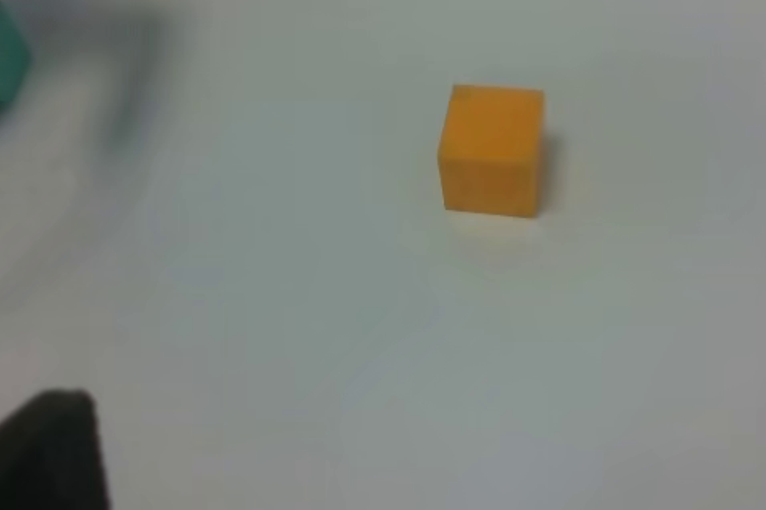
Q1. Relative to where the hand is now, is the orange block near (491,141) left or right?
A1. right

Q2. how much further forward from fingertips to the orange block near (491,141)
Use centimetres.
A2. 27.1

